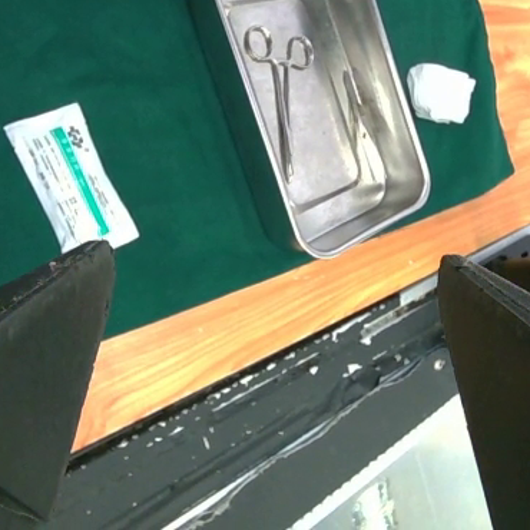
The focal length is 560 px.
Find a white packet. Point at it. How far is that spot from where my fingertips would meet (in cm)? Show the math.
Where the fingertips would meet: pixel (272, 261), depth: about 14.9 cm
White packet: pixel (55, 149), depth: about 33.6 cm
Forward = object depth - fingertip depth = 33.6 - 14.9 = 18.7 cm
Right of the fingertips: about -13.2 cm
Down from the fingertips: about -4.4 cm
Distance = sqrt(forward^2 + right^2 + down^2) = sqrt(18.7^2 + (-13.2)^2 + (-4.4)^2) = 23.3 cm
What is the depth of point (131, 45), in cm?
37.6
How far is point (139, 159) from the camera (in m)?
0.370
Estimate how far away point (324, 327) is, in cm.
45.6
